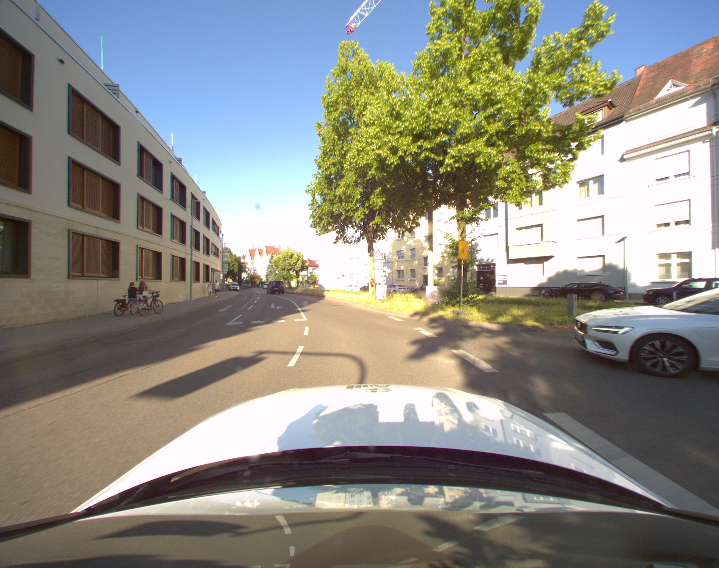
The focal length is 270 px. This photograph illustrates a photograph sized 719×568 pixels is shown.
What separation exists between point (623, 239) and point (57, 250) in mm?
32928

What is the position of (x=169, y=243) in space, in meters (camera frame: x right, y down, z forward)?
(-14.36, -2.83, 19.83)

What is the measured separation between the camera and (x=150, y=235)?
56.5 ft

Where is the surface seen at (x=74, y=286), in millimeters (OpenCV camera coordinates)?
(-12388, 183, 11485)

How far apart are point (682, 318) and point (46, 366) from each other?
11392mm

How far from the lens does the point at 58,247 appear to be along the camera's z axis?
10726 millimetres

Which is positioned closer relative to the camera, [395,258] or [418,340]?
[418,340]

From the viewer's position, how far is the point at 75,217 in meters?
11.5

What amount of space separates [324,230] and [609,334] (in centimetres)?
1807

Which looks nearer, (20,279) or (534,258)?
(20,279)

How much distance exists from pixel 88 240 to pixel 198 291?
15.1 m

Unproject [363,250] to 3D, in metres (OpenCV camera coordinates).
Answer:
(-0.18, -5.76, 49.23)

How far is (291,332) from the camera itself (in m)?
8.15

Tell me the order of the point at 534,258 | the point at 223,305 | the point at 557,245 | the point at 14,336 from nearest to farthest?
1. the point at 14,336
2. the point at 223,305
3. the point at 557,245
4. the point at 534,258

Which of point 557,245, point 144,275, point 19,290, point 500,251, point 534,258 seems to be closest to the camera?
point 19,290

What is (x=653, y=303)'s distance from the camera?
539 centimetres

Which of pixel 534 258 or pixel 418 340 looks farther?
pixel 534 258

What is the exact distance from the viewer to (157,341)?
24.2 feet

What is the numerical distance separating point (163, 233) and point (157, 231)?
62 cm

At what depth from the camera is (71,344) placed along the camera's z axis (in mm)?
7195

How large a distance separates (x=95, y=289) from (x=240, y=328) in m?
9.44

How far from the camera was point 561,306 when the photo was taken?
1189 cm

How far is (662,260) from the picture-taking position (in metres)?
18.6
